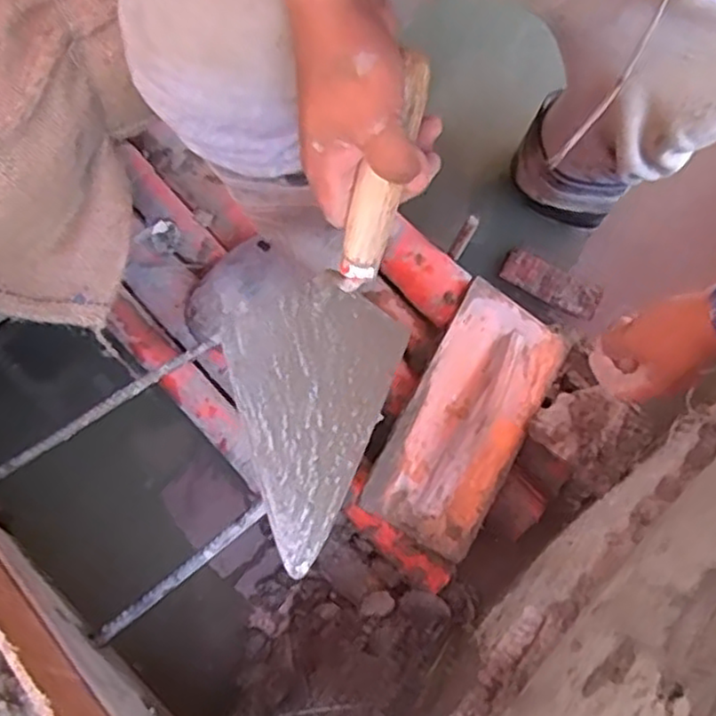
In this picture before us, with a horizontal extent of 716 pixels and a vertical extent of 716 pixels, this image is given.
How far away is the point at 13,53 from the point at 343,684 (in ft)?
2.398

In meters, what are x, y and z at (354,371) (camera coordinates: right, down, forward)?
(-0.002, 0.011, 0.550)

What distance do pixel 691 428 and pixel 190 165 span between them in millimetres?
724

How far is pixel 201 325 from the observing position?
860 mm

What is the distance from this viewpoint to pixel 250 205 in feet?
2.312

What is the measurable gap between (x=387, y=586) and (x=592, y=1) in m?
0.665

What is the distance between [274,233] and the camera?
2.525 ft

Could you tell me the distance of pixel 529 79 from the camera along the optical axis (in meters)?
1.824

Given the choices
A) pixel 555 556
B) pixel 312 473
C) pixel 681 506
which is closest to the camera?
pixel 312 473

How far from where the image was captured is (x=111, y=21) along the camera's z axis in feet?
1.984

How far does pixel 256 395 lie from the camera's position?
20.54 inches

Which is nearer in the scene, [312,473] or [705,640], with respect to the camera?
[705,640]

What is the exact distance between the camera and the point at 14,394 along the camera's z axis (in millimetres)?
967

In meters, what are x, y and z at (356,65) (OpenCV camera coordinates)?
(-0.001, -0.155, 0.377)

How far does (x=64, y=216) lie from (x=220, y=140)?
0.781 ft

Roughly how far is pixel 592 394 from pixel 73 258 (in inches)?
25.29

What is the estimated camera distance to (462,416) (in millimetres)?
896

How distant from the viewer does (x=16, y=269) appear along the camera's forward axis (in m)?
0.681

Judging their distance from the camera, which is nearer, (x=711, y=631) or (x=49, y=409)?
(x=711, y=631)

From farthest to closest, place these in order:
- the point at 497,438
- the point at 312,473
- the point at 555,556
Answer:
the point at 497,438
the point at 555,556
the point at 312,473

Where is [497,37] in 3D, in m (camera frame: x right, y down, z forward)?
(0.342, -0.782, 1.739)

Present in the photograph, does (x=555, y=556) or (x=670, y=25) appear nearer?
(x=670, y=25)

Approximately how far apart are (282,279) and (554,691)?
533mm
